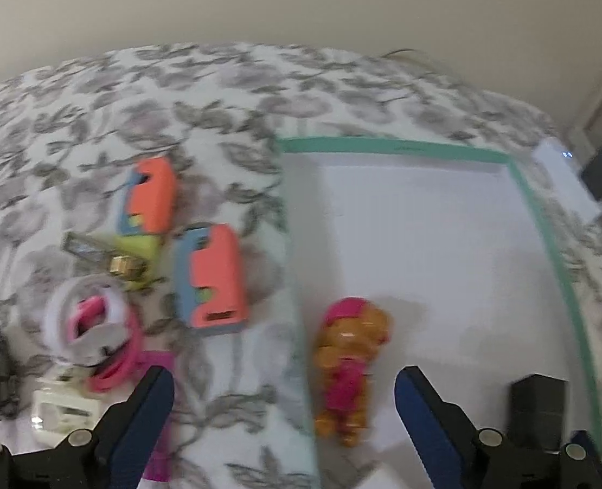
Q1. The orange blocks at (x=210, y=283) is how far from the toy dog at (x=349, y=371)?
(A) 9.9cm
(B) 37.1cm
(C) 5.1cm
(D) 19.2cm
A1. (A) 9.9cm

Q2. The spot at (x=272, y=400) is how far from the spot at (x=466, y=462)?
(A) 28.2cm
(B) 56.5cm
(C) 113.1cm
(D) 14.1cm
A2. (D) 14.1cm

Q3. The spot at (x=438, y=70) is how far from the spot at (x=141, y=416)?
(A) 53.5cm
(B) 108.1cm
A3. (A) 53.5cm

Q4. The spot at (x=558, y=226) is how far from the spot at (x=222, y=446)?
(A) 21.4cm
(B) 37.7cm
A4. (B) 37.7cm

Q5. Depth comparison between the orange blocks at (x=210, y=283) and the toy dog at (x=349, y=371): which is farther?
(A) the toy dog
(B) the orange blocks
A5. (B) the orange blocks

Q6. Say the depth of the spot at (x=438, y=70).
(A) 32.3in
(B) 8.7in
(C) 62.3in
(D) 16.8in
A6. (D) 16.8in

